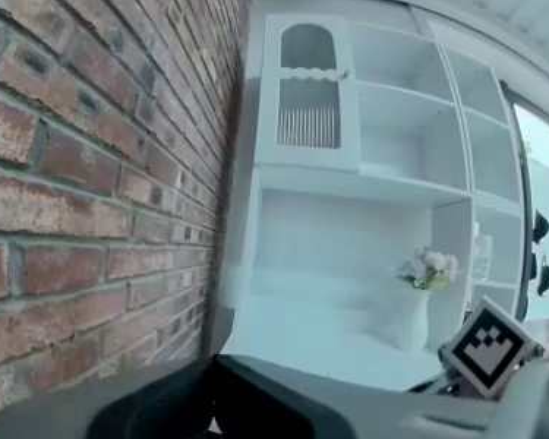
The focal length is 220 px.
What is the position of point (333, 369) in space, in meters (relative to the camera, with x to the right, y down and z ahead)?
(0.157, 0.348, 0.468)

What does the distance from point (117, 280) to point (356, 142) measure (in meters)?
0.673

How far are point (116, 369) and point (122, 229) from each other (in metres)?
0.227

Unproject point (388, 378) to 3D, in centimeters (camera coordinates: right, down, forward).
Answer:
(29.4, 36.0, 44.6)

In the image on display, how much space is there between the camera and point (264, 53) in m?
0.696

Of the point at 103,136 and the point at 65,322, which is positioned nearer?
the point at 65,322

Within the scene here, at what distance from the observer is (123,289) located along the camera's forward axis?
263 millimetres

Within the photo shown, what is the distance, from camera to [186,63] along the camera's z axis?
1.324ft

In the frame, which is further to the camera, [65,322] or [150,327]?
[150,327]

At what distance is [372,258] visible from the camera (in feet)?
2.965

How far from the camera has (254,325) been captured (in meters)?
0.692

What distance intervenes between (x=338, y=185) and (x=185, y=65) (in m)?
0.569

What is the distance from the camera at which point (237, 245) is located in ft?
3.003

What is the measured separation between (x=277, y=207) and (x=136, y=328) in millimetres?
716

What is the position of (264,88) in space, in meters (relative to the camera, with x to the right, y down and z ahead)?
(-0.016, -0.419, 0.675)

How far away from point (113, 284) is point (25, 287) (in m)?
0.134

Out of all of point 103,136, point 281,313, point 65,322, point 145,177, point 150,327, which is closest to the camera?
point 65,322

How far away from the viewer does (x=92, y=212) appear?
199 mm

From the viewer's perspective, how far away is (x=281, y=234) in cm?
91.6

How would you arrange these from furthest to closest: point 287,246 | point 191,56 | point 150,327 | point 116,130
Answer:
point 287,246 > point 191,56 > point 150,327 > point 116,130

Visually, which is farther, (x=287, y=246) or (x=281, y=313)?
(x=287, y=246)

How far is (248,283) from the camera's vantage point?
2.276 feet

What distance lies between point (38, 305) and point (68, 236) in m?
0.077
